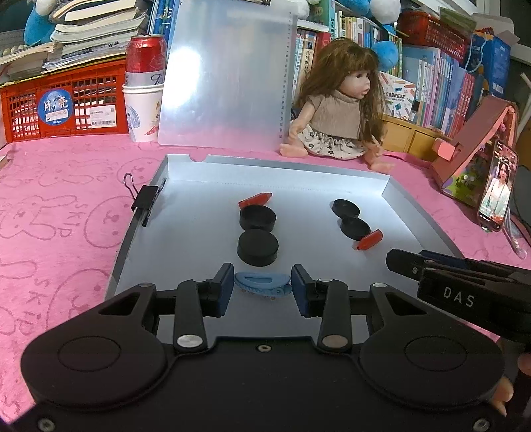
1. open gripper how much for the puck-like plastic disc located at (257,245) (millimetres)? Number only.
32
2. The black disc located at (253,216) is how far from the camera (millimetres)? Number only.
227
3. How wide must the gripper open to fit around the black disc located at (253,216) (millimetres)? Number only.
33
4. Say the depth of the grey tray located at (192,231). I need it in millimetres. Number only.
212
5. In three-dimensional space, how far apart are the grey tray located at (192,231) and the black disc located at (253,216) (millimetres)? Number only.
57
6. What's the distance to the puck-like plastic disc located at (257,245) from the camera position (millimetres)? Number only.
197
